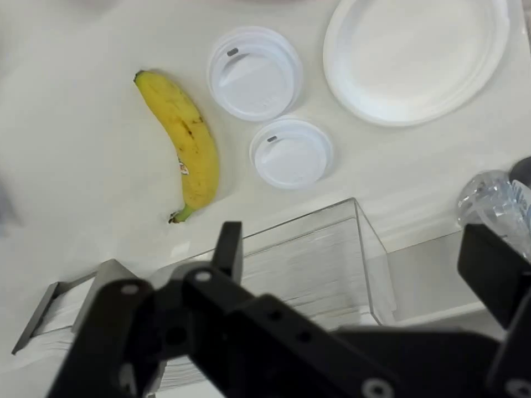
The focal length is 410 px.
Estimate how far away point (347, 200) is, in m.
0.47
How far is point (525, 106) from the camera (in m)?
0.39
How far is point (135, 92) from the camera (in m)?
0.39
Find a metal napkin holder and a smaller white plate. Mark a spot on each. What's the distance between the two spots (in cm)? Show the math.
Metal napkin holder: at (78, 299), depth ~ 54.3 cm
Smaller white plate: at (413, 55), depth ~ 35.5 cm
Gap across the image ~ 46.2 cm
Depth gap = 54.3 - 35.5 = 18.8 cm
Distance = sqrt(gap across the image**2 + depth gap**2) = sqrt(46.2**2 + 18.8**2) = 49.9 cm
